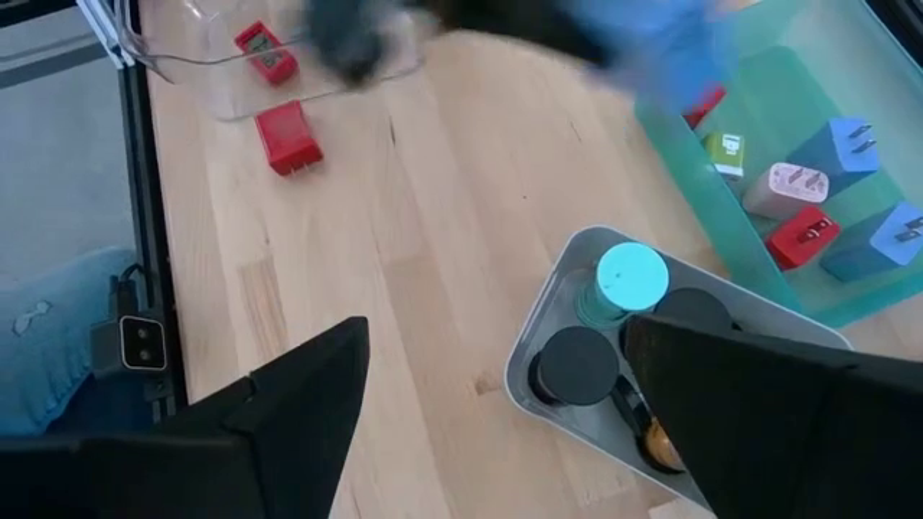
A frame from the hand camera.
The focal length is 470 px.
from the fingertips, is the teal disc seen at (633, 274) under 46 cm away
yes

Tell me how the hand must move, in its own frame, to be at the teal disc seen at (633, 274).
right: 9.8 cm, down: 5.8 cm, forward: 17.6 cm

